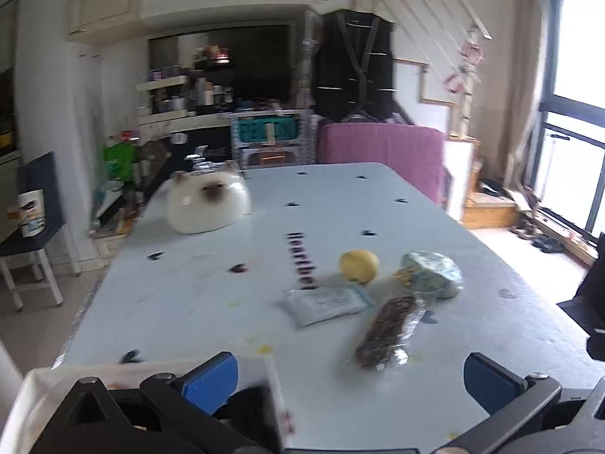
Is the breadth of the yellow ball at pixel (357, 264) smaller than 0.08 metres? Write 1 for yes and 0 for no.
1
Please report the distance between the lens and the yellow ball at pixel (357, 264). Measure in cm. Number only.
47.3
